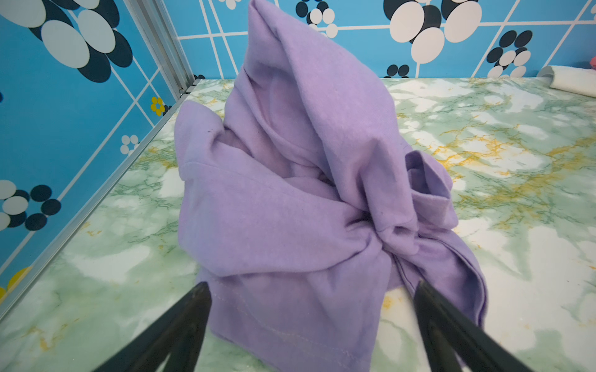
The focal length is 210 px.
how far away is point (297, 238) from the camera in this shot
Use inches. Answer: 4.6 in or so.
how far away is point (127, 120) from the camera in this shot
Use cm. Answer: I'd say 32.2 cm.
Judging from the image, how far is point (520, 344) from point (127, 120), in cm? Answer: approx 49.6 cm
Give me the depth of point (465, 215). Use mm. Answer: Close to 202 mm.
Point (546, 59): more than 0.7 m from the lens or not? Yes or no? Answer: No
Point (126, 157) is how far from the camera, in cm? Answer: It's 32.2 cm away.
